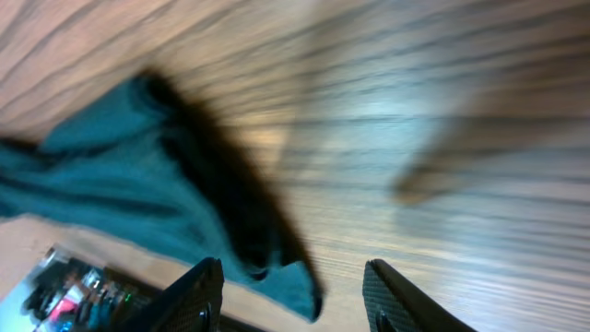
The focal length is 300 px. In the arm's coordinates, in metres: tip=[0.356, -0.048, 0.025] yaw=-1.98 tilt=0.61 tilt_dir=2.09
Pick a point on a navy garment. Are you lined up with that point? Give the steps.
Navy garment: pixel (138, 148)
Spot straight below the gripper: (324, 197)
Offset right in the image ≈ -0.077 m
Offset up in the image ≈ 0.005 m
Image right, in the arm's axes = (cos(yaw), sin(yaw)) = (cos(-1.98), sin(-1.98)) = (-0.398, -0.917)
Image up, in the arm's axes = (-sin(yaw), cos(yaw)) = (0.917, -0.398)
Move = offset right · image right + offset up · image up = -0.077 · (-0.398, -0.917) + 0.005 · (0.917, -0.398) = (0.035, 0.069) m
Goal = tip + move = (0.356, -0.048) + (0.035, 0.069) = (0.391, 0.021) m
Distance to move = √(0.035² + 0.069²) = 0.077 m
Lined up (within 0.02 m)? 0.077 ≥ 0.02, so no
